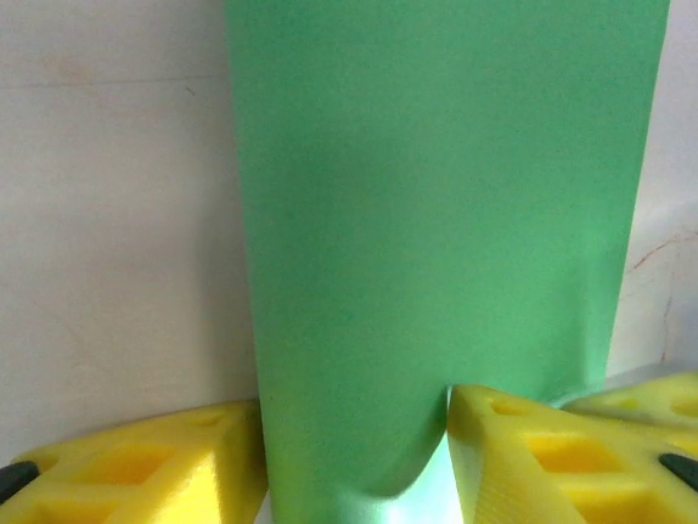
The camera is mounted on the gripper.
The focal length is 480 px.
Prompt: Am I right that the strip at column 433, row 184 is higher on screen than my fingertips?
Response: yes

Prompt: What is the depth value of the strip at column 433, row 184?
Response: roughly 3.2 inches

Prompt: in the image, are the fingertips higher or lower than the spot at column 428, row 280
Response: lower

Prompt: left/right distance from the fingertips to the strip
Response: 0.6 inches right

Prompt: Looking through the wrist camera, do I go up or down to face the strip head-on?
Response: up

